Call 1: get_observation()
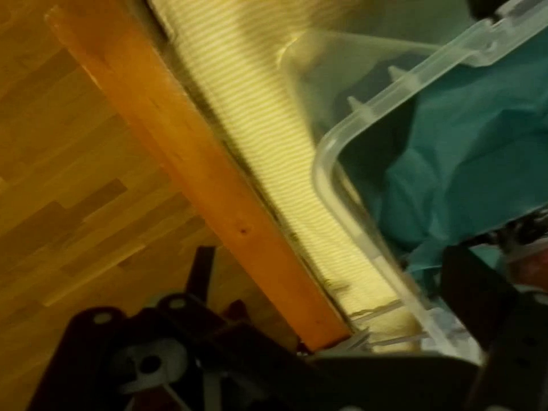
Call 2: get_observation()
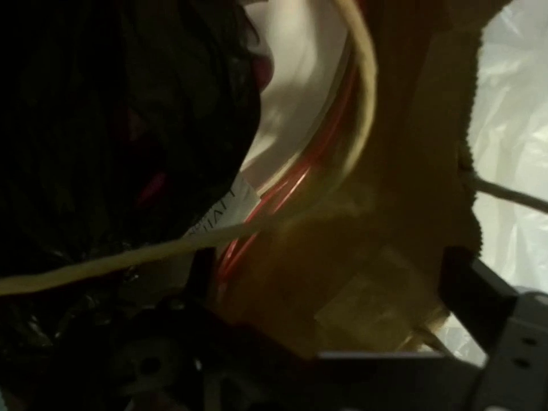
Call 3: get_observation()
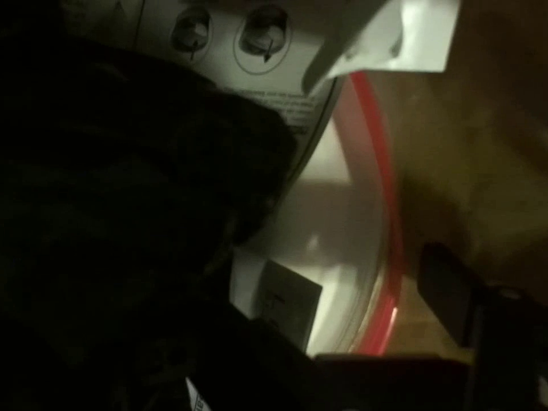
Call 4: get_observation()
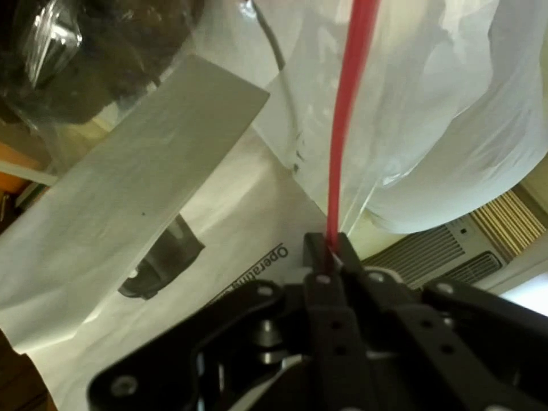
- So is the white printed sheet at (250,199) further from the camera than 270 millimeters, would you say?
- nope
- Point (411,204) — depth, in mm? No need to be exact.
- about 810 millimeters
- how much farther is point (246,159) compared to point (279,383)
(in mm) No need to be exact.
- about 102 millimeters
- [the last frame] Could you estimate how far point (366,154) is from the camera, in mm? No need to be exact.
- about 376 millimeters
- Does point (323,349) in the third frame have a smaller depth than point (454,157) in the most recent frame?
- yep
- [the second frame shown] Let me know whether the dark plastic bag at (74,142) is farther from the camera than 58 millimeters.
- yep
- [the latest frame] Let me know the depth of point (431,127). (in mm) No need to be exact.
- about 377 millimeters
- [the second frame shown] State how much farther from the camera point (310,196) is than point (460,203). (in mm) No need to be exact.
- about 72 millimeters
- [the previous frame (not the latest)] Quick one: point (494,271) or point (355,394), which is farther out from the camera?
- point (494,271)
